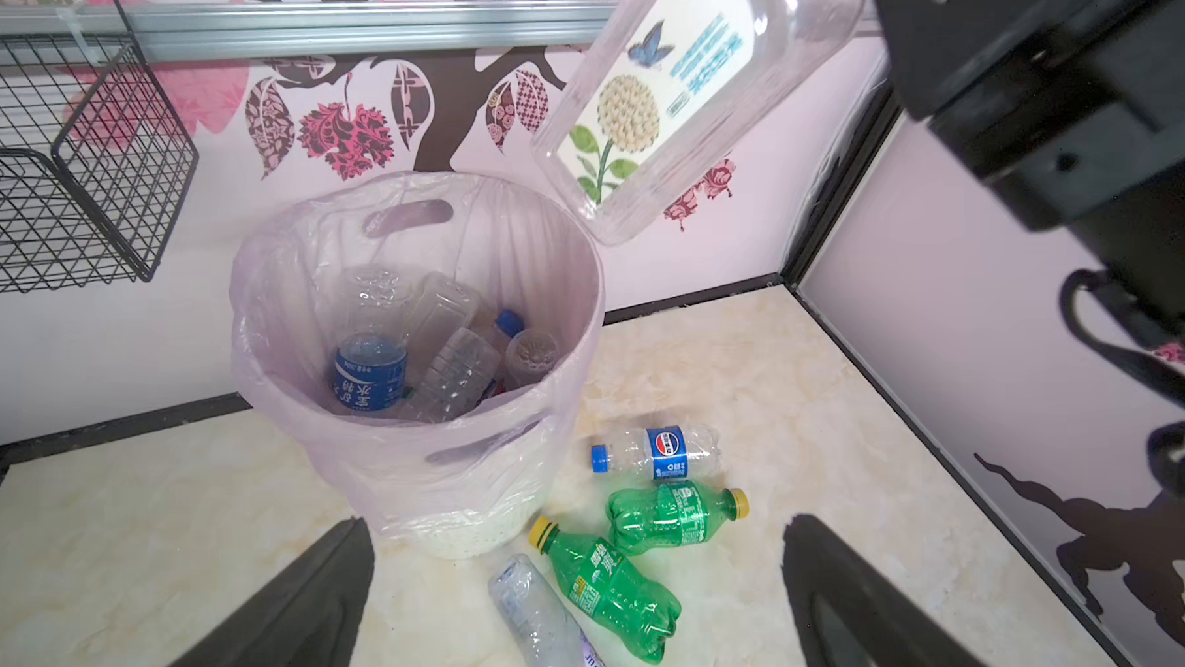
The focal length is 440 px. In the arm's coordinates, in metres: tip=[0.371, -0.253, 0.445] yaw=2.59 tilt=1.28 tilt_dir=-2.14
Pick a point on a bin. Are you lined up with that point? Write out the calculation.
Bin: at (414, 464)
Going straight down, the gripper lands: below the image
Gap right in the image ≈ -0.079 m
Gap up in the image ≈ 0.091 m
Image right, in the arm's axes = (cos(yaw), sin(yaw)) = (cos(2.59), sin(2.59)) = (-0.852, 0.524)
Image up, in the arm's axes = (-sin(yaw), cos(yaw)) = (-0.524, -0.852)
Move = gap right · image right + gap up · image up = -0.079 · (-0.852, 0.524) + 0.091 · (-0.524, -0.852) = (0.020, -0.119) m
Target = tip + move = (0.371, -0.253) + (0.020, -0.119) = (0.391, -0.372) m
Length of the move = √(0.020² + (-0.119)²) = 0.121 m
Lined up (within 0.02 m)? 0.121 ≥ 0.02, so no
